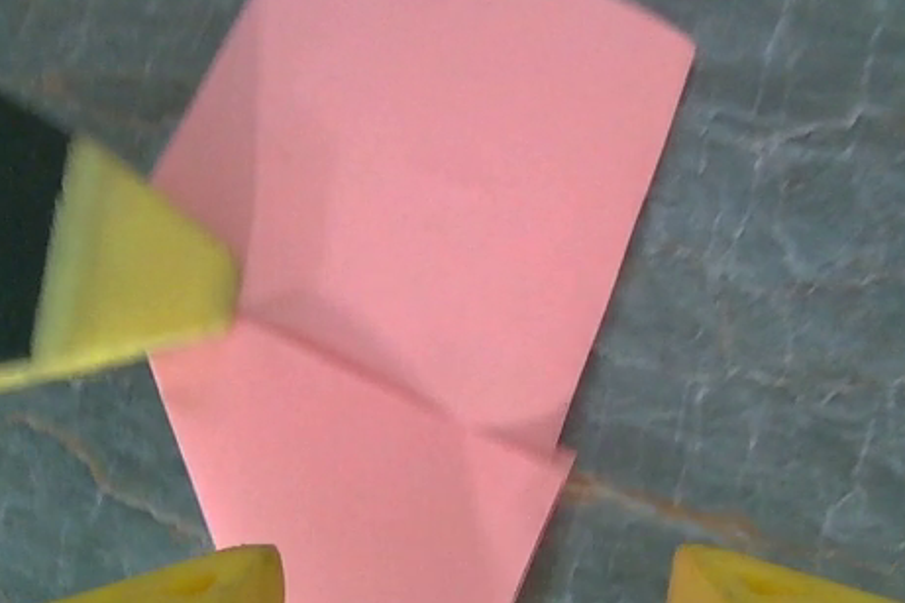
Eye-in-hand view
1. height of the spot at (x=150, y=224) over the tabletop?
6.8 cm.
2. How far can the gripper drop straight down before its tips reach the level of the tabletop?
7.6 cm.
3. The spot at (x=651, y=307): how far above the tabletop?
0.0 cm.
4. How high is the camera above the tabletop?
17.2 cm.
